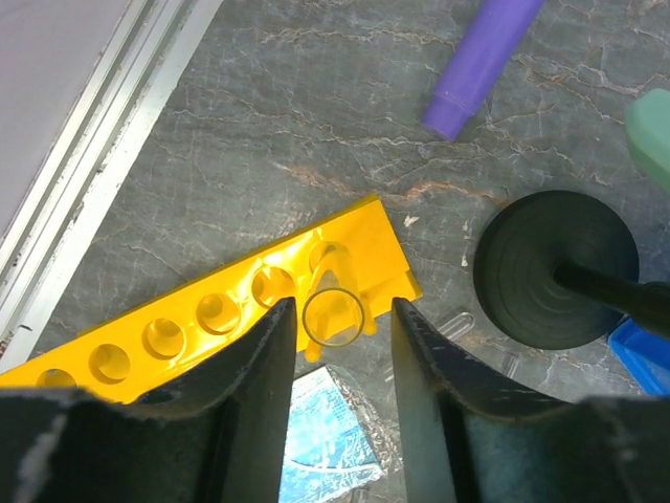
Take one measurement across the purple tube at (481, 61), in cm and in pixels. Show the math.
Real size ≈ 3.1 cm
Endpoints: (458, 47), (501, 73)
Apparent size = √((501 - 458)² + (73 - 47)²) = 50 px
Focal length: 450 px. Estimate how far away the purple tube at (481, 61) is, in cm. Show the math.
Depth = focal length · real size / apparent size = 450 · 3.1 / 50 = 27.9 cm
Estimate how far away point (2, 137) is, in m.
0.299
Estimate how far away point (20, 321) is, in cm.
33.5
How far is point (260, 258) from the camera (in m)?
0.226
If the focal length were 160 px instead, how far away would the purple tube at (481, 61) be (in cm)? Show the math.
Depth = focal length · real size / apparent size = 160 · 3.1 / 50 = 9.9 cm
